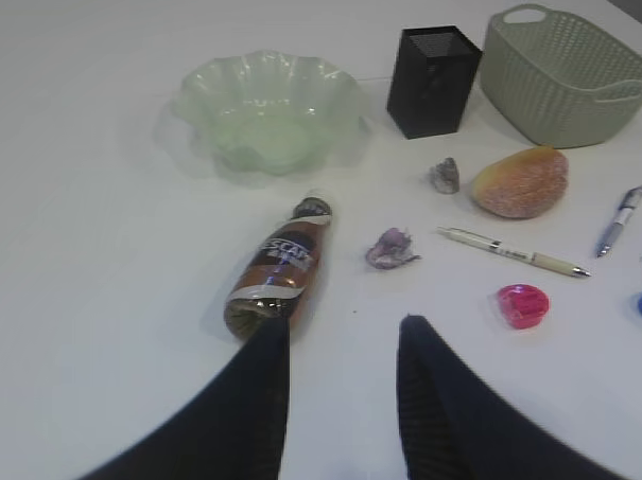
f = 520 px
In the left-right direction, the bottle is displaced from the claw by five centimetres to the left.
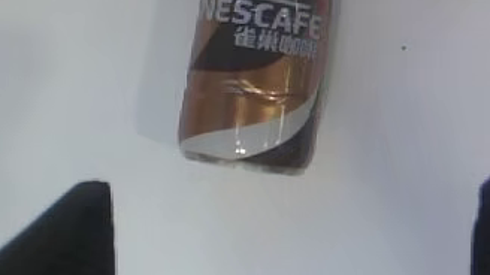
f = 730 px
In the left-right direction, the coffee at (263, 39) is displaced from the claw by one centimetre to the left.
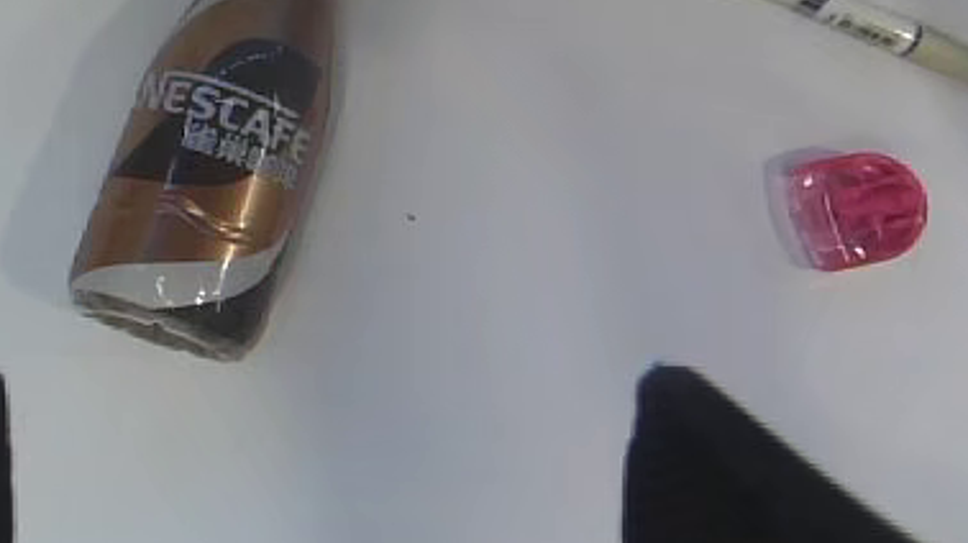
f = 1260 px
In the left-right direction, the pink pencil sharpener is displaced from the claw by eighteen centimetres to the right.
